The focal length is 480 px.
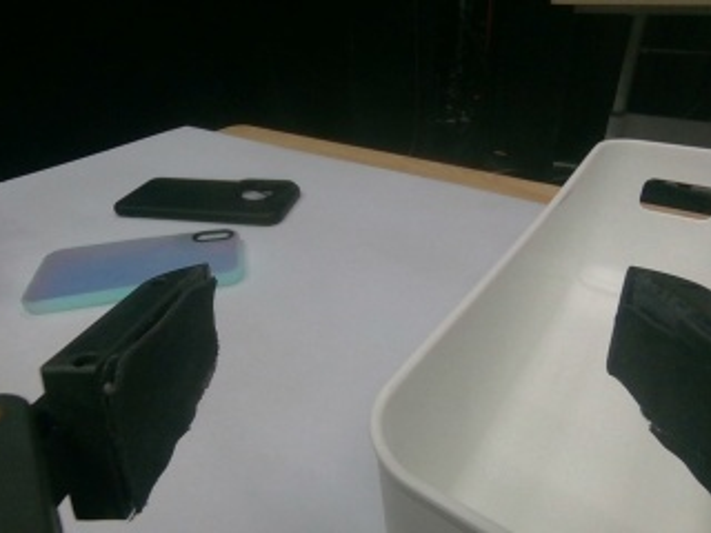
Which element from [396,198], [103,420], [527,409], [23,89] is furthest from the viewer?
[23,89]

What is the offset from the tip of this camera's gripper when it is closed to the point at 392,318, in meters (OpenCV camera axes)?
(0.013, 0.027, 0.193)

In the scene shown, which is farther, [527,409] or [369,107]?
[369,107]

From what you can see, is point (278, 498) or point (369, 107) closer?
point (278, 498)

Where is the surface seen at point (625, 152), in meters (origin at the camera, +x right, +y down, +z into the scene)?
(0.165, -0.070, 0.290)

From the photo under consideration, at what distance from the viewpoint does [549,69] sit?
1617mm

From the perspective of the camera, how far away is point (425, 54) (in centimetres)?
147.0

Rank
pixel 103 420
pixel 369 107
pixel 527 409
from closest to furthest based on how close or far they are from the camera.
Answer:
pixel 103 420
pixel 527 409
pixel 369 107

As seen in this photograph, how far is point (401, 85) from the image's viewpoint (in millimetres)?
1509

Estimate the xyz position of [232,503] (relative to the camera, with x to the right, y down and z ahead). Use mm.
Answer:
(-52, 100, 204)

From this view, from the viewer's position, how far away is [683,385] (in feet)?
0.24

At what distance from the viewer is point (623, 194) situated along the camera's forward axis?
30.1cm

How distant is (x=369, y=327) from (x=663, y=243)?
19.3 cm

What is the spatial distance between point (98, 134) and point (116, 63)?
177 millimetres

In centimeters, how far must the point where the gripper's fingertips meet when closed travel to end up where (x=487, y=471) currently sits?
13.8

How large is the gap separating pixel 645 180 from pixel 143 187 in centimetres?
43.8

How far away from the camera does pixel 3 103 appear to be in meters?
0.97

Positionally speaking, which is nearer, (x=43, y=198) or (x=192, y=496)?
(x=192, y=496)

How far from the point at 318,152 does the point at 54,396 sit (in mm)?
593

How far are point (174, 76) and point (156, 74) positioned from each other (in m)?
0.06

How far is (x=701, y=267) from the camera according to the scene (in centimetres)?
29.0

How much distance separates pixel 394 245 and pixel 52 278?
253 mm

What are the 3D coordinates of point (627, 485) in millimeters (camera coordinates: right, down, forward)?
(115, 93, 201)

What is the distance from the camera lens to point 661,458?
21.0 cm

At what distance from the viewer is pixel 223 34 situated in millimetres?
1434

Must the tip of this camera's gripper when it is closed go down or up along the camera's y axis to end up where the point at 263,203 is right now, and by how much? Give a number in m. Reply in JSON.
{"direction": "up", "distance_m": 0.064}

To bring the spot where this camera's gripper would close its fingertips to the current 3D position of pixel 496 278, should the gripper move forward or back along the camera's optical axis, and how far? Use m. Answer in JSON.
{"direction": "forward", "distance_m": 0.061}
